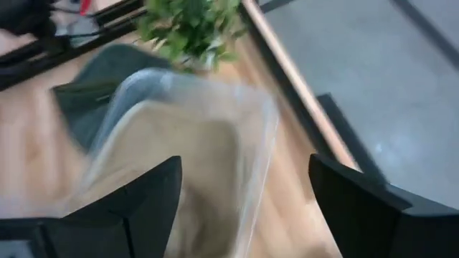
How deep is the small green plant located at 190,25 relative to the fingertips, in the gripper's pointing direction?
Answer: approx. 26.6 centimetres
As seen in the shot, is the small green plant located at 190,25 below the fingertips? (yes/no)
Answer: no
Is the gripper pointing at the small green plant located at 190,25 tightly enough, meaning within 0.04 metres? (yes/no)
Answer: no
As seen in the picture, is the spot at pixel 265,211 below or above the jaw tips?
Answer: below
